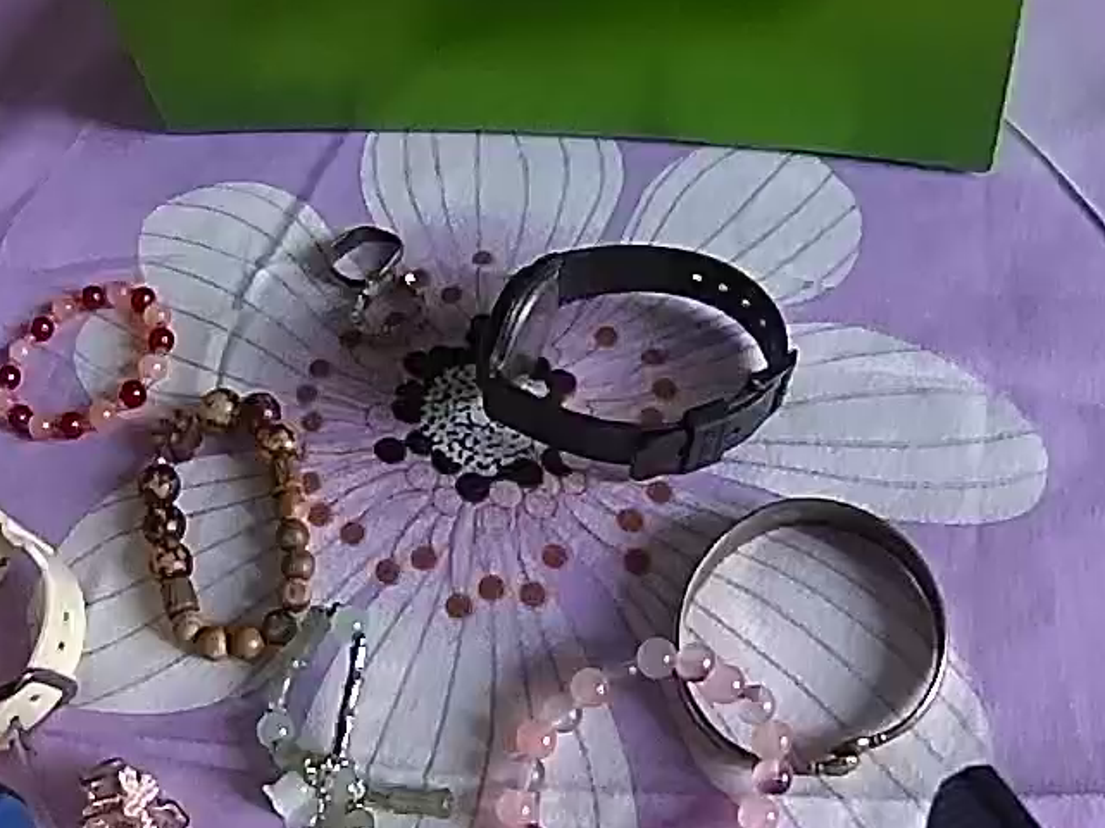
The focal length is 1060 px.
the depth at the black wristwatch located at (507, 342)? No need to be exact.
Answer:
~250 mm
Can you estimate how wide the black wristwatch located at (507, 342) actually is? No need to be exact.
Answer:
~71 mm
